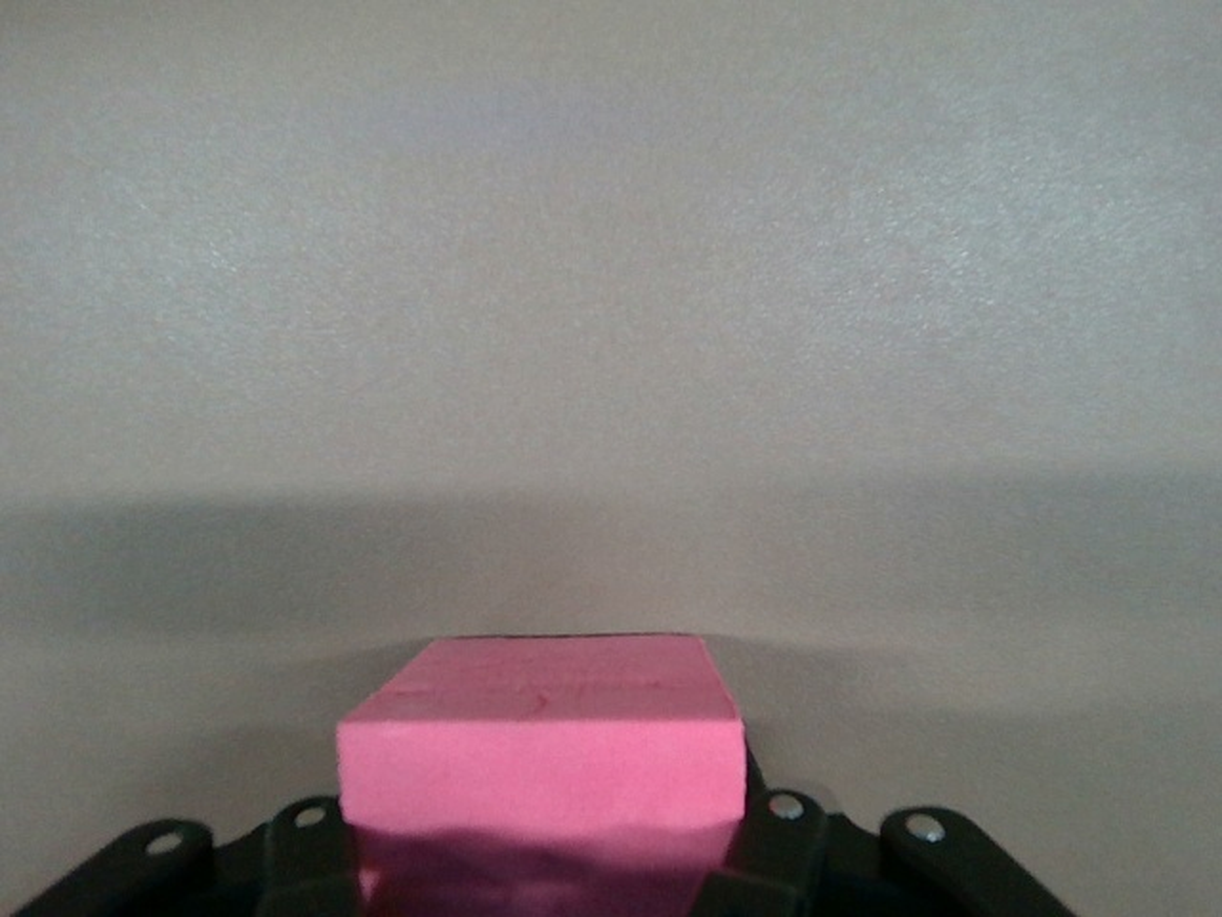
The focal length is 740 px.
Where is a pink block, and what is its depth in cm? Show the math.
Location: (527, 774)
Opposite edges: (340, 775), (743, 775)
Size in the image = 743 - 340 = 403 px
True size ≈ 5.9 cm
Distance = focal length · true size / size in the image = 740 · 5.9 / 403 = 10.8 cm
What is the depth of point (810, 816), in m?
0.110
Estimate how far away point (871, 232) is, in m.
0.160
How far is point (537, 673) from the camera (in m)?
0.134
